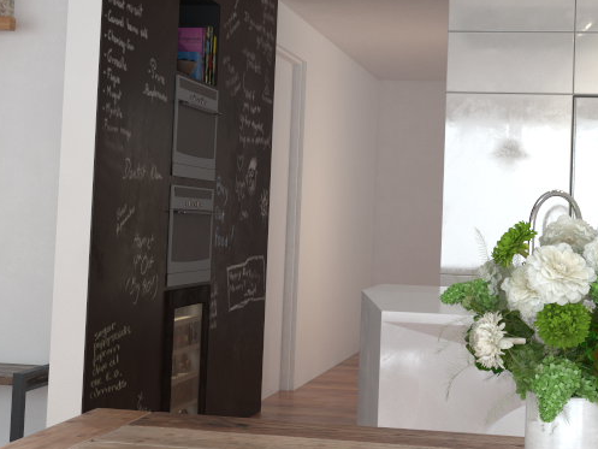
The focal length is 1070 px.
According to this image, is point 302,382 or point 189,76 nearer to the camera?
point 189,76

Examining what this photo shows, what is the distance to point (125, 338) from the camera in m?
4.49

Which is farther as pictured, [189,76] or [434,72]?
[434,72]

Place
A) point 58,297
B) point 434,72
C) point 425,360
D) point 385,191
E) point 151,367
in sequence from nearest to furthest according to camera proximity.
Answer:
point 425,360
point 58,297
point 151,367
point 434,72
point 385,191

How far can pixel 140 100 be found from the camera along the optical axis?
4.52 m

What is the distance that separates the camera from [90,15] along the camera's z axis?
4.14m

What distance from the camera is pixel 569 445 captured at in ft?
5.25

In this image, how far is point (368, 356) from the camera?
12.2 feet

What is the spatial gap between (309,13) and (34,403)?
10.8ft

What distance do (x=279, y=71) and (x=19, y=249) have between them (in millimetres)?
2679

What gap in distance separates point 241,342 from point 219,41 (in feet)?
5.59

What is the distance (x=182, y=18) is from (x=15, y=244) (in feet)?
4.90

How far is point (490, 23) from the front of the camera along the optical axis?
207 inches

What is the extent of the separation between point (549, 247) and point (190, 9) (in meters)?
4.18

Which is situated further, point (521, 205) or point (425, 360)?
point (521, 205)

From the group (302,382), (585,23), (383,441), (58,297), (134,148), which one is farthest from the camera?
(302,382)

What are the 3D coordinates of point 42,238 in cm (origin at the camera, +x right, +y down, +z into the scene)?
(-111, 6, 478)

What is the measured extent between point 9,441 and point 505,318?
142 inches

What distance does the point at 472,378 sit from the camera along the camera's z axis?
135 inches

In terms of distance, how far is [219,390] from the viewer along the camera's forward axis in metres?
5.73

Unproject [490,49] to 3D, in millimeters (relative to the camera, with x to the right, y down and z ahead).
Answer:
(959, -875, 5264)

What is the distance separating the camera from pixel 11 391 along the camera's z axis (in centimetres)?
481

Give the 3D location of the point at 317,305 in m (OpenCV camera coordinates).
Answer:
(0.14, 0.59, 7.91)
